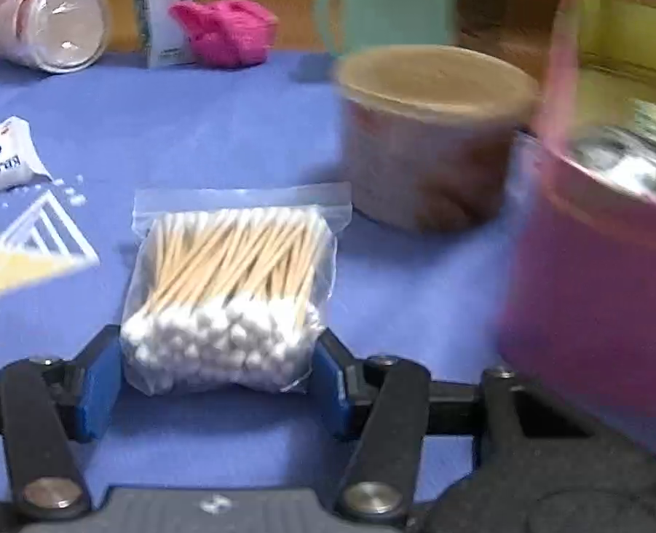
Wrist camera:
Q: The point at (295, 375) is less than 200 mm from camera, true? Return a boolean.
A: True
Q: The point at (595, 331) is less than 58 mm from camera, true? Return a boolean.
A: False
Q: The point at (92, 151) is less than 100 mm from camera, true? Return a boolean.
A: False
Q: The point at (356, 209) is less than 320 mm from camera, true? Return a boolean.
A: True
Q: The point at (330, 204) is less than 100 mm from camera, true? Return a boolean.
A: False
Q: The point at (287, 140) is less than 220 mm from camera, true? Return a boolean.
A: False
